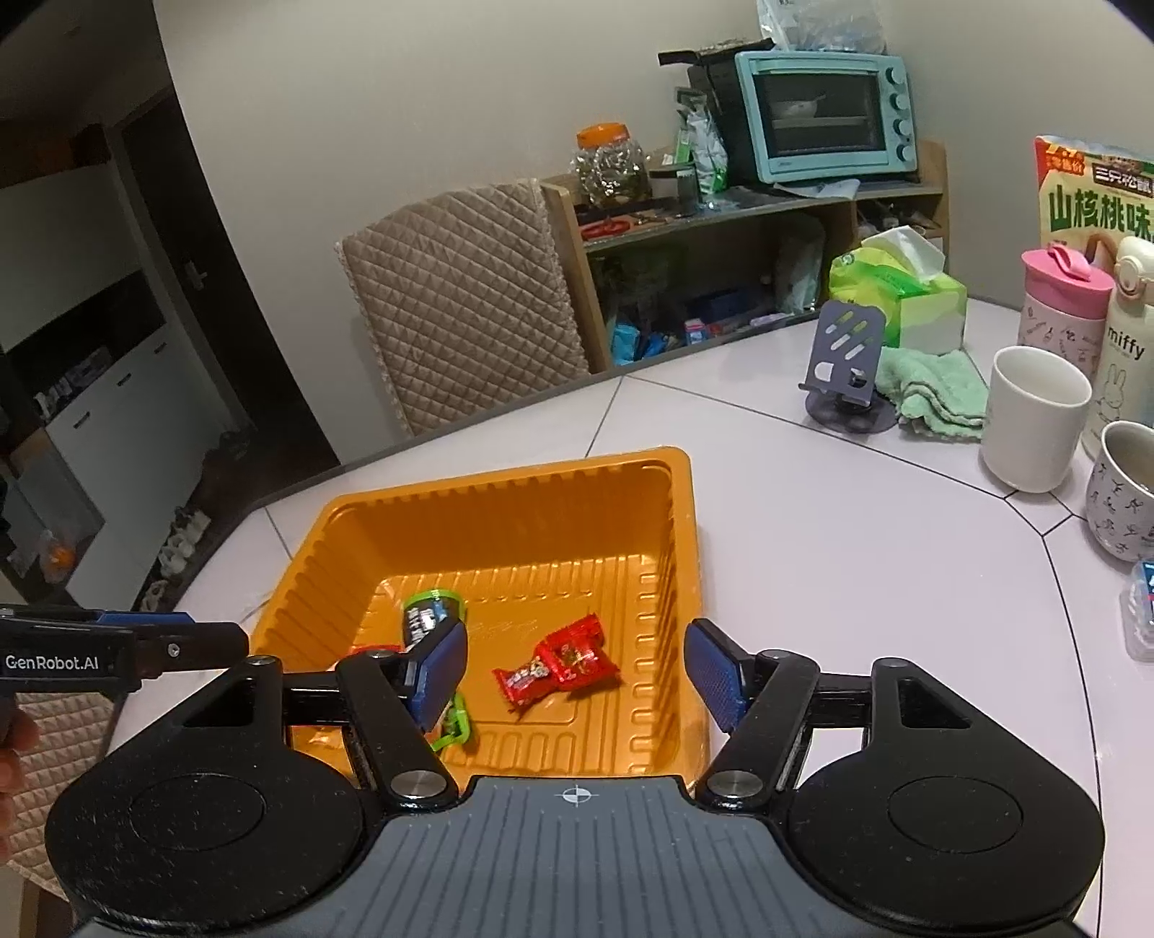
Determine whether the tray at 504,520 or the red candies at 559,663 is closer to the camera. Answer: The red candies is in front.
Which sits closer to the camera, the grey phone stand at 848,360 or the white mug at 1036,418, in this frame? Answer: I'd say the white mug.
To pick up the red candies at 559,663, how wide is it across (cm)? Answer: 3.4 centimetres or so.
